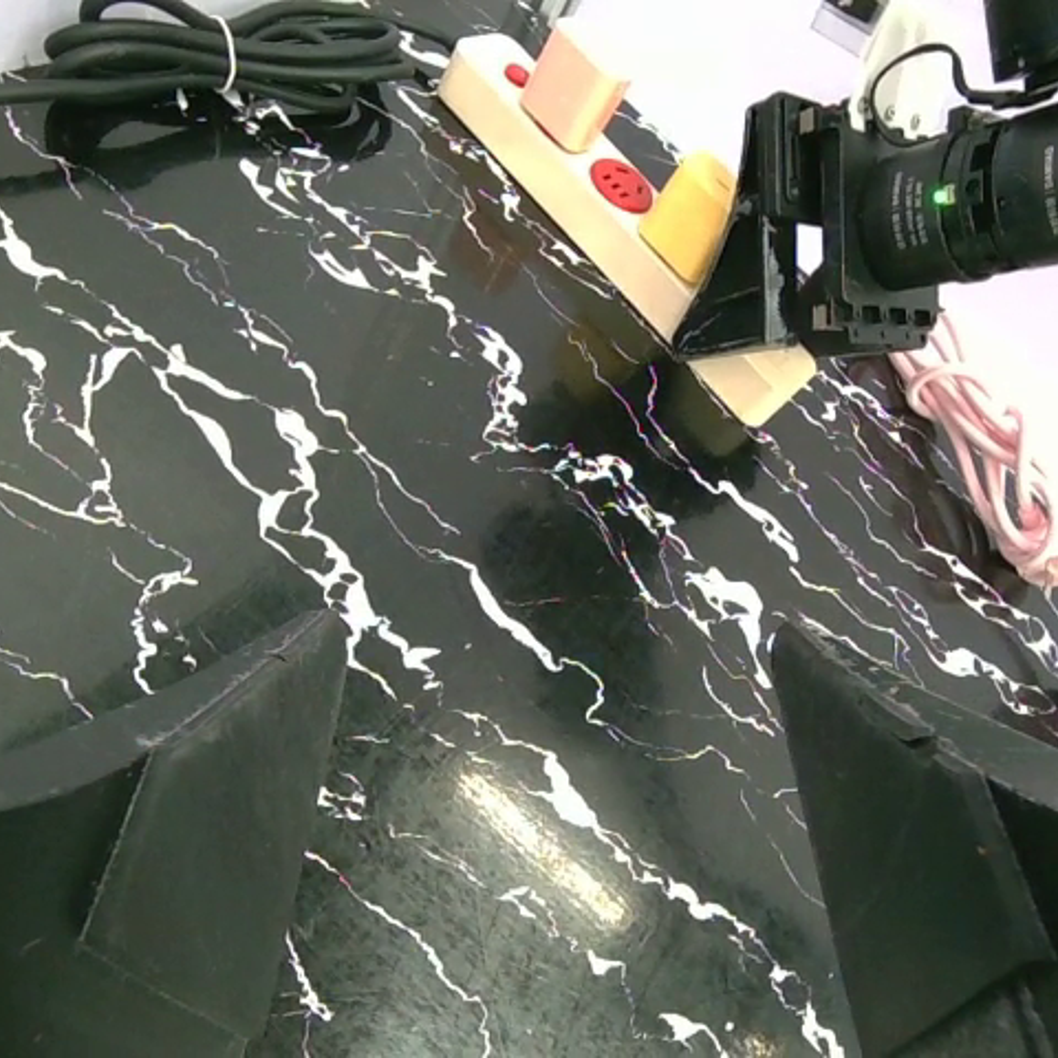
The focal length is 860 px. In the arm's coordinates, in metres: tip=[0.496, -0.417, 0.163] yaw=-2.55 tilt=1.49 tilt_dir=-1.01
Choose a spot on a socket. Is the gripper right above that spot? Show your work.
Socket: at (624, 188)
Going straight down, the gripper lands at: (346, 851)
Error right in the image ≈ 0.076 m
Error up in the image ≈ 0.331 m
Image right, in the arm's axes = (cos(yaw), sin(yaw)) = (cos(-2.55), sin(-2.55)) = (-0.830, -0.558)
Image up, in the arm's axes = (-sin(yaw), cos(yaw)) = (0.558, -0.830)
Move = error right × image right + error up × image up = 0.076 × (-0.830, -0.558) + 0.331 × (0.558, -0.830) = (0.122, -0.317) m
Goal = tip + move = (0.496, -0.417) + (0.122, -0.317) = (0.618, -0.734) m
Distance to move = √(0.122² + (-0.317)²) = 0.340 m
Lined up (within 0.02 m)? 0.340 ≥ 0.02, so no
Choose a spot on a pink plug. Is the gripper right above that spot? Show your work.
Pink plug: at (574, 84)
Going straight down, the gripper lands at: (346, 851)
Error right in the image ≈ 0.032 m
Error up in the image ≈ 0.344 m
Image right, in the arm's axes = (cos(yaw), sin(yaw)) = (cos(-2.55), sin(-2.55)) = (-0.830, -0.558)
Image up, in the arm's axes = (-sin(yaw), cos(yaw)) = (0.558, -0.830)
Move = error right × image right + error up × image up = 0.032 × (-0.830, -0.558) + 0.344 × (0.558, -0.830) = (0.165, -0.303) m
Goal = tip + move = (0.496, -0.417) + (0.165, -0.303) = (0.661, -0.720) m
Distance to move = √(0.165² + (-0.303)²) = 0.345 m
Lined up (within 0.02 m)? 0.345 ≥ 0.02, so no
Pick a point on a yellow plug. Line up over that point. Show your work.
Yellow plug: at (697, 210)
Going straight down, the gripper lands at: (346, 851)
Error right in the image ≈ 0.099 m
Error up in the image ≈ 0.289 m
Image right, in the arm's axes = (cos(yaw), sin(yaw)) = (cos(-2.55), sin(-2.55)) = (-0.830, -0.558)
Image up, in the arm's axes = (-sin(yaw), cos(yaw)) = (0.558, -0.830)
Move = error right × image right + error up × image up = 0.099 × (-0.830, -0.558) + 0.289 × (0.558, -0.830) = (0.079, -0.295) m
Goal = tip + move = (0.496, -0.417) + (0.079, -0.295) = (0.575, -0.712) m
Distance to move = √(0.079² + (-0.295)²) = 0.305 m
Lined up before moving (within 0.02 m)? 0.305 ≥ 0.02, so no
